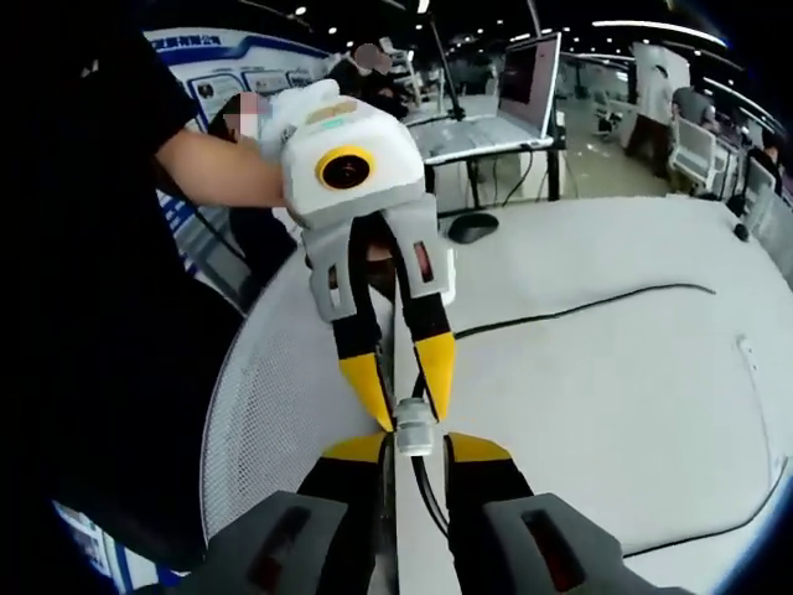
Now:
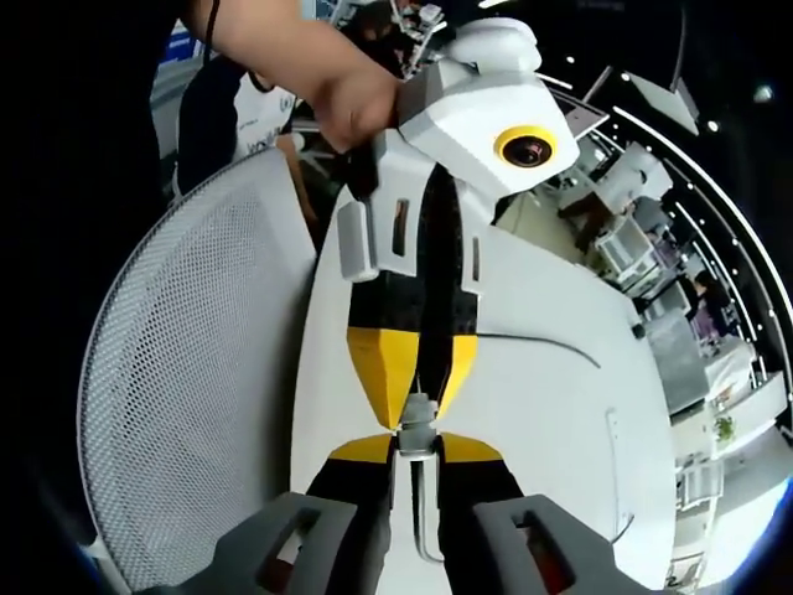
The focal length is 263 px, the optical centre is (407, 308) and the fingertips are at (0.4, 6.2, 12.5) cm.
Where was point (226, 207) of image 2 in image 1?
[286, 300]
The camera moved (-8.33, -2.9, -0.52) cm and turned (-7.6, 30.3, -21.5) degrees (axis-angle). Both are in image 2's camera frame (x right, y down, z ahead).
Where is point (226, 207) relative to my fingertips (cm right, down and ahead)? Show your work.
Same point in image 1: (286, 300)
Lens distortion: too large to triangulate
Depth by eye ≈ 17.4 cm
Right of the camera ≈ -15.6 cm
Down from the camera ≈ -8.6 cm
Offset = (right, down, depth) - fingertips = (-15.6, -8.6, 17.4) - (0.4, 6.2, 12.5) = (-16.0, -14.8, 4.9) cm
Would closing now pinch that exact spot? no
